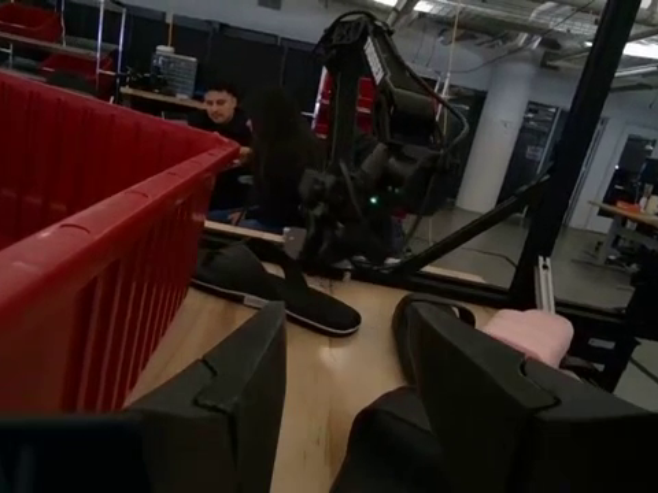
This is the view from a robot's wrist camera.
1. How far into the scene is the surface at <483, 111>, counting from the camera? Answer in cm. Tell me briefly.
Roughly 623.9 cm.
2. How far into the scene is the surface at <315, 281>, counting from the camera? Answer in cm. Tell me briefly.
Roughly 74.1 cm.
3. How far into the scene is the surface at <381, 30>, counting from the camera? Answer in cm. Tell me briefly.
Roughly 65.8 cm.
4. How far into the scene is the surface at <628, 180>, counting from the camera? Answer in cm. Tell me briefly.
Roughly 615.1 cm.
